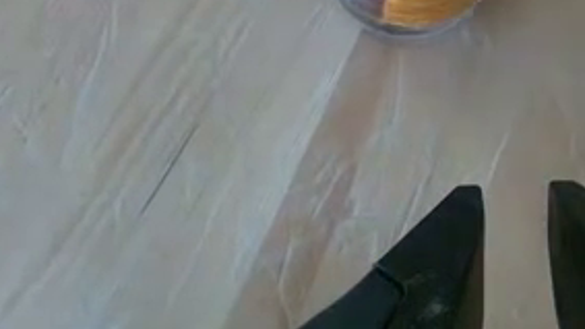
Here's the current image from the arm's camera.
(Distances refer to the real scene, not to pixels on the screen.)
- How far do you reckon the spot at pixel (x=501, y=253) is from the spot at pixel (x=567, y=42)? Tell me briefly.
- roughly 0.057 m
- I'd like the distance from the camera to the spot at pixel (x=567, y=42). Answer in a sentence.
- It's about 0.162 m away.
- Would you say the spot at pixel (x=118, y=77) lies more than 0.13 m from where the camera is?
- yes
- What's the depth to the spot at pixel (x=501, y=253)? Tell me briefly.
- About 0.154 m.
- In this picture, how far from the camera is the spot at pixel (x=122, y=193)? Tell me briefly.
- Approximately 0.165 m.
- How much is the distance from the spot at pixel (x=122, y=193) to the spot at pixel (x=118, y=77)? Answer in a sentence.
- It's about 0.028 m.
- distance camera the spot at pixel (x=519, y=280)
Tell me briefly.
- About 0.153 m.
